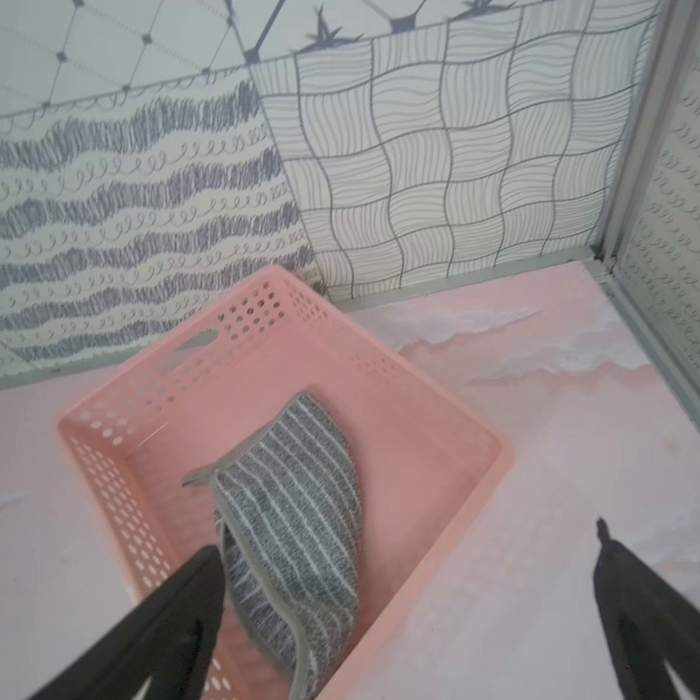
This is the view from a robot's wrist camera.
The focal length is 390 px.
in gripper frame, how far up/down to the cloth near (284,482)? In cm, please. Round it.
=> 17 cm down
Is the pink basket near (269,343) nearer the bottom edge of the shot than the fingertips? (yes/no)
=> no
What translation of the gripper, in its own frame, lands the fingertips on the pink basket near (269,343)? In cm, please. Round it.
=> 18 cm to the left, 13 cm down, 38 cm forward
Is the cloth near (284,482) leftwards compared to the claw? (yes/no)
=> yes
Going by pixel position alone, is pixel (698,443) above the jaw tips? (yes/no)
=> yes
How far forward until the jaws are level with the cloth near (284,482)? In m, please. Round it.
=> approx. 0.20 m
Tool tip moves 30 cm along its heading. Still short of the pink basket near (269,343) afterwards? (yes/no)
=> yes
